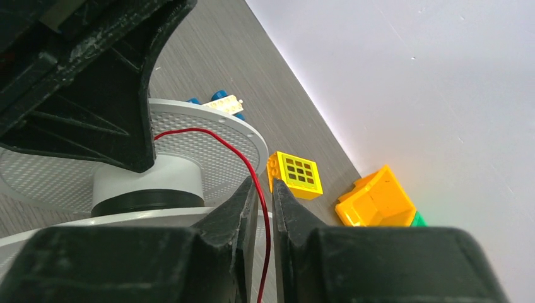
<question>Would shifting the perforated flange at (47, 181) to the right, in the camera's view, reduce its clearance from the yellow grid block at (290, 168)?
a) yes
b) no</question>
<answer>a) yes</answer>
<question>If you set aside whichever of the perforated flange at (47, 181) and the yellow grid block at (290, 168) is farther from the camera, is the perforated flange at (47, 181) what remains?
a) yes
b) no</question>
<answer>a) yes</answer>
<question>If the perforated flange at (47, 181) is towed to the left on screen, is it being pulled toward the yellow grid block at (290, 168)?
a) no
b) yes</question>
<answer>a) no</answer>
